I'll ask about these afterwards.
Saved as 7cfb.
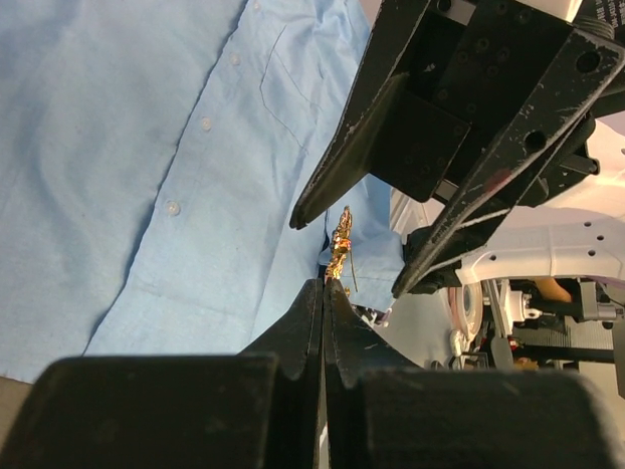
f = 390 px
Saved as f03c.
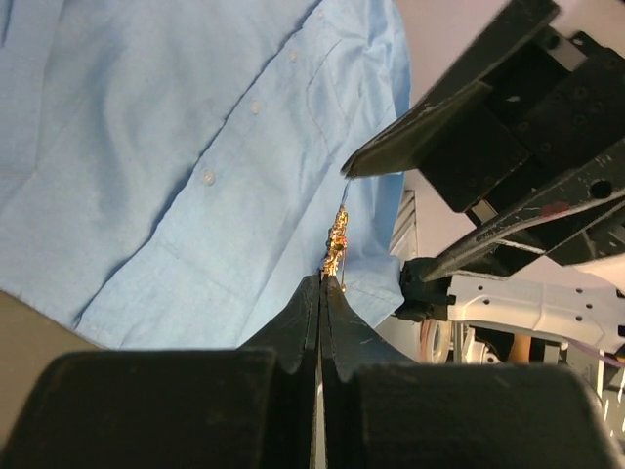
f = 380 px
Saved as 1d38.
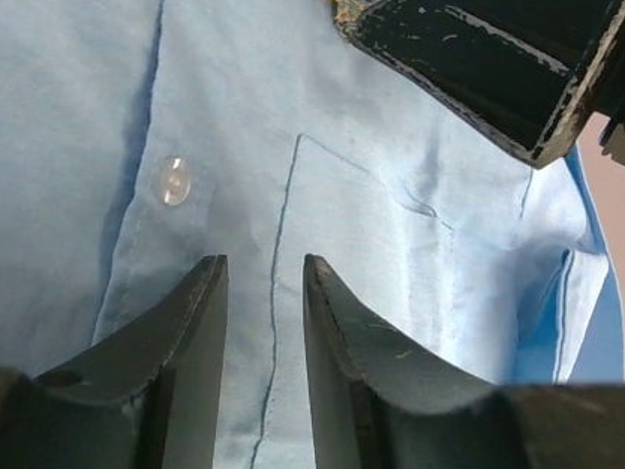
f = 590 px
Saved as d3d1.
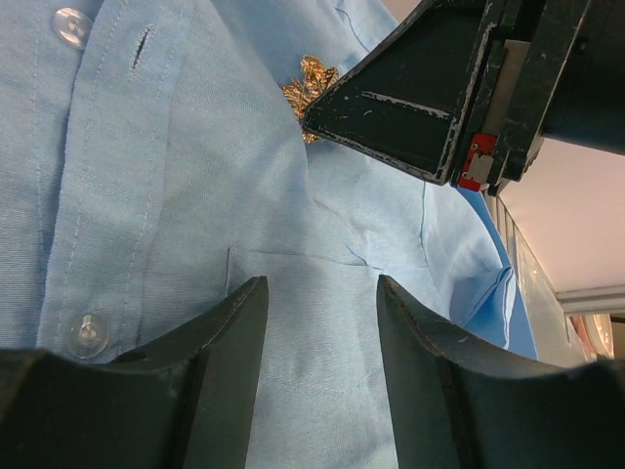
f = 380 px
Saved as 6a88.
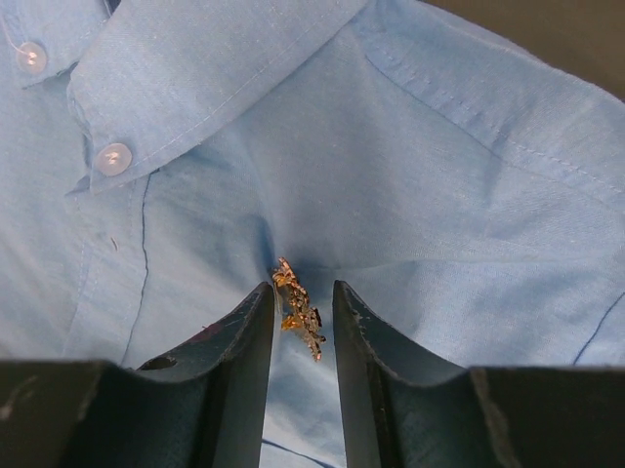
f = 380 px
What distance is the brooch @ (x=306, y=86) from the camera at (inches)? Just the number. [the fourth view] 7.2
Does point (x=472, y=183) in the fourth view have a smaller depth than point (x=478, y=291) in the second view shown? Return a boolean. true
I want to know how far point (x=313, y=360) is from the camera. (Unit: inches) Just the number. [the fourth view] 6.1
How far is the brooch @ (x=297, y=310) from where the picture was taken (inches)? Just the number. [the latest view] 5.7
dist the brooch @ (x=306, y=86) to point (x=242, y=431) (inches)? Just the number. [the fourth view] 5.9
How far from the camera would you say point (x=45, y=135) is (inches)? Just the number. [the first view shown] 9.8
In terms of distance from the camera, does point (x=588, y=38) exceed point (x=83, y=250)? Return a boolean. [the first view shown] false
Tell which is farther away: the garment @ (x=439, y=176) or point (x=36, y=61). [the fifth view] point (x=36, y=61)
